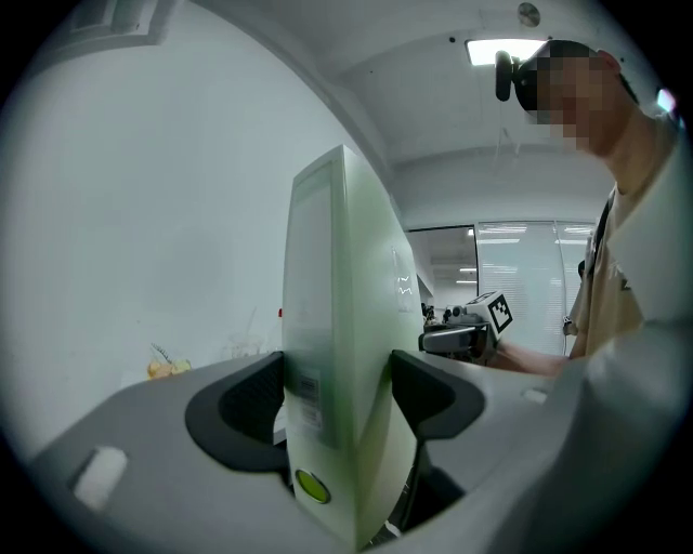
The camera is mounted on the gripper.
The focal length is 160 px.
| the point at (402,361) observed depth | 77mm |
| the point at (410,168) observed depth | 2270mm |
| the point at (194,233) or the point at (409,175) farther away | the point at (409,175) |
